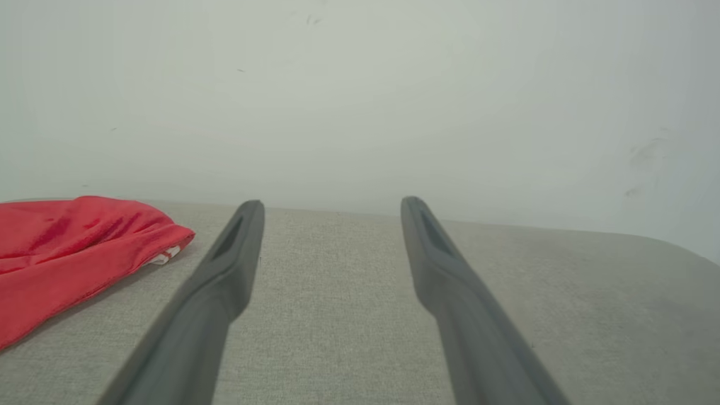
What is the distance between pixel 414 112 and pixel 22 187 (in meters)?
0.712

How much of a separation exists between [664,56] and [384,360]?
0.791 meters

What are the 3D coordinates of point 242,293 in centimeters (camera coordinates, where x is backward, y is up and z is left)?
(-8.5, -2.2, 2.9)

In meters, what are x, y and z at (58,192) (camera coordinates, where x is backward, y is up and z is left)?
(-0.585, 0.016, 0.537)

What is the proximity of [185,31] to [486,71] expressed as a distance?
50.3 cm

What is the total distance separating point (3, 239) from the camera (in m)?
0.270

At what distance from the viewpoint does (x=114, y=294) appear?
28.6cm

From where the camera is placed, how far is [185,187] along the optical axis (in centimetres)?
61.9

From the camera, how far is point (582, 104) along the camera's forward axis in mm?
666

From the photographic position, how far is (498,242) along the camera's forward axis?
18.99 inches

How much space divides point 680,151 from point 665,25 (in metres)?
0.291

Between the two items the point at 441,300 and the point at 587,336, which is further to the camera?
the point at 587,336

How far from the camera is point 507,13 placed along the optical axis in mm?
569

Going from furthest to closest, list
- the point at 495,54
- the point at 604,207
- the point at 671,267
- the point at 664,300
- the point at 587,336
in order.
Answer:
the point at 604,207 > the point at 495,54 > the point at 671,267 > the point at 664,300 > the point at 587,336

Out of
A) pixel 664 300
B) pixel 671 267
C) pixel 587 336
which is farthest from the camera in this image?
pixel 671 267

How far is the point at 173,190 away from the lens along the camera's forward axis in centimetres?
61.8

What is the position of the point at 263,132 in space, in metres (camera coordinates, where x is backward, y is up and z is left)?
(-0.595, 0.123, 0.168)

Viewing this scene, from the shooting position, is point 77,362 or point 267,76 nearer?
point 77,362

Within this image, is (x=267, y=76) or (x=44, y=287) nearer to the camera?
(x=44, y=287)

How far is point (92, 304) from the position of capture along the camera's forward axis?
27.3cm

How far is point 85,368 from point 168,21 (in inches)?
19.13

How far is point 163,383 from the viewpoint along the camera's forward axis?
0.058 meters

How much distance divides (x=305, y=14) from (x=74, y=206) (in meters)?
0.408
